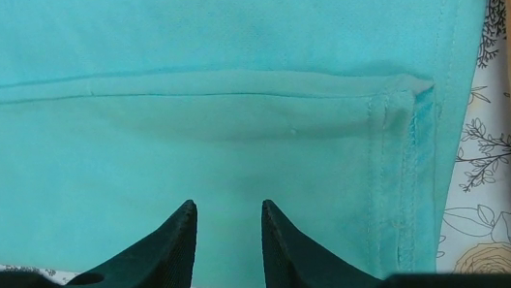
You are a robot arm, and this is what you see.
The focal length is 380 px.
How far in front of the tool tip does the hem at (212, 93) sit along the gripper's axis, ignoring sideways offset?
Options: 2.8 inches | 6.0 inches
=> 2.8 inches
